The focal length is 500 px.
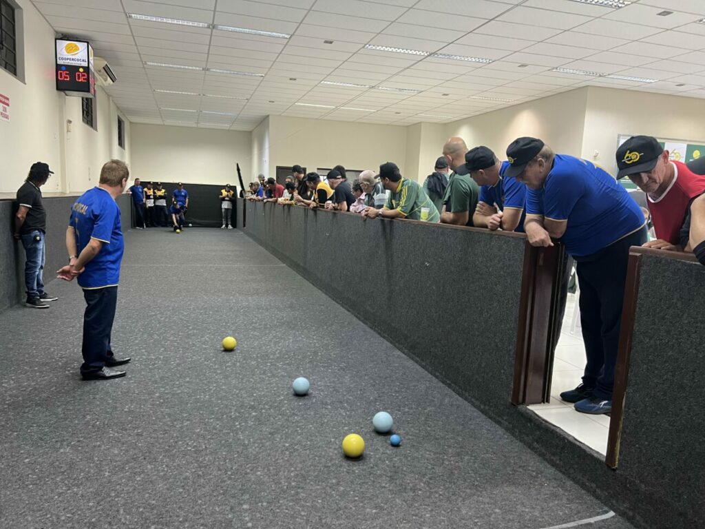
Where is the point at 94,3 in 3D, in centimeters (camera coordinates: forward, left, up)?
(683, 349, 352)

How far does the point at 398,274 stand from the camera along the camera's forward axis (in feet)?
13.2

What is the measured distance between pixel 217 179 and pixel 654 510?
19318 mm

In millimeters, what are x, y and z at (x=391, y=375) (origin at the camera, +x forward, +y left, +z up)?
(3363, -259, -736)

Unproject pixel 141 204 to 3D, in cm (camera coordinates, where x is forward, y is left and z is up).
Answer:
(1612, 674, 192)

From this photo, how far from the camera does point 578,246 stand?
248cm

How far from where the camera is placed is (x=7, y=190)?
19.4 ft

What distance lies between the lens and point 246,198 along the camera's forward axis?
14531 millimetres

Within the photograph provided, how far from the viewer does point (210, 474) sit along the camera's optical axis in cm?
210

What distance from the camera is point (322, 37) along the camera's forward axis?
26.2ft

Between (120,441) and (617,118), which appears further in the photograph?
(617,118)

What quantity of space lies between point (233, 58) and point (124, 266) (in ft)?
14.5

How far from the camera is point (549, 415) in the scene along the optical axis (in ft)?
7.93

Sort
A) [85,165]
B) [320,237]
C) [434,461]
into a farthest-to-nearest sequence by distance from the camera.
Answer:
1. [85,165]
2. [320,237]
3. [434,461]

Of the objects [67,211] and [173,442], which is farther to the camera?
[67,211]

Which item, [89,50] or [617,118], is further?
[617,118]

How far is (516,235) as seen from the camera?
2.55 metres

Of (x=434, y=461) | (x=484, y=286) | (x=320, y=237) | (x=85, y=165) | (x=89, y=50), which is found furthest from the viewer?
(x=85, y=165)

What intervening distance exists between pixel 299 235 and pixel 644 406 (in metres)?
6.17

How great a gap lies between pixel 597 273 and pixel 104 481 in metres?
2.41

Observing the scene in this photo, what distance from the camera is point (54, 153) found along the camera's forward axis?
7.89 meters

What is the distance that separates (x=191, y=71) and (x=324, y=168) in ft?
20.7

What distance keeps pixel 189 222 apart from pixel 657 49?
49.4ft
